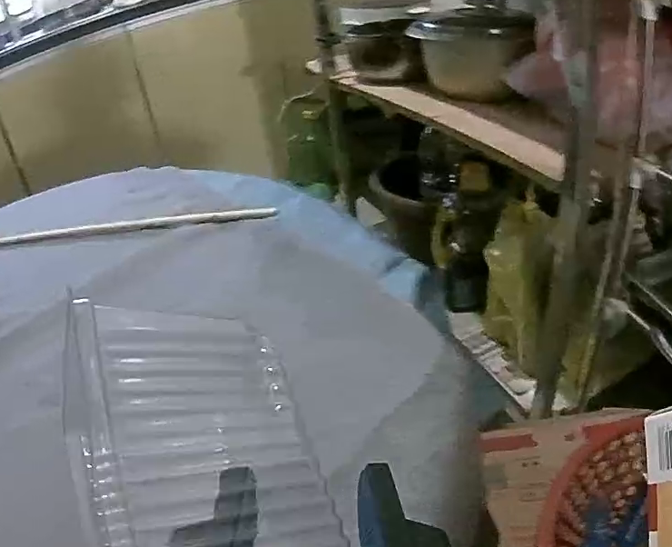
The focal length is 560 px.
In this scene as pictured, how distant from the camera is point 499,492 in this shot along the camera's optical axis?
0.477 meters

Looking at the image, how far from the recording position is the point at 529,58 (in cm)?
66.9

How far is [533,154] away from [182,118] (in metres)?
1.211

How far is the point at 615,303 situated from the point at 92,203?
26.54 inches

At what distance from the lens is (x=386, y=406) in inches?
13.39

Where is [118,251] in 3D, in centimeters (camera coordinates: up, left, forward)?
(2.7, 23.0, 56.2)

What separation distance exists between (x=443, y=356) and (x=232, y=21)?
1.444m

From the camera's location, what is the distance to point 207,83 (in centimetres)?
156.9

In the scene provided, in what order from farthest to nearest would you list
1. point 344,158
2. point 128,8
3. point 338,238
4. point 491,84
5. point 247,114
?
point 247,114
point 128,8
point 344,158
point 491,84
point 338,238

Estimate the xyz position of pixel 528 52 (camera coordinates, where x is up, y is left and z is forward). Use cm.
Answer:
(34.2, -29.6, 77.2)

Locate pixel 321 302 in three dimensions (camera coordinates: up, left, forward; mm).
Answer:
(-22, 11, 434)

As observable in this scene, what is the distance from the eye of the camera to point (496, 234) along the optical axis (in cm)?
91.3

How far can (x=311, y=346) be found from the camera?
1.305ft

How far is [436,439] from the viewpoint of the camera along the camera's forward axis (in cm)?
31.8

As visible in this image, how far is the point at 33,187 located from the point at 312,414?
148.1cm

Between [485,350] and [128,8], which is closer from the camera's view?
[485,350]

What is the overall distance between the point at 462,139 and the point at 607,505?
517 mm

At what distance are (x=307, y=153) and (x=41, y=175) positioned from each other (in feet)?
2.669

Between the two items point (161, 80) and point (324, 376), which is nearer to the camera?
point (324, 376)

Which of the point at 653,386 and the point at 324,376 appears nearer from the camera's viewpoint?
the point at 324,376

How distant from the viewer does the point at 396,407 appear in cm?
33.7

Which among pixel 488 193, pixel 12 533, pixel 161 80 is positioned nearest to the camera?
pixel 12 533

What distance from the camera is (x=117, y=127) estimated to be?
1516 millimetres
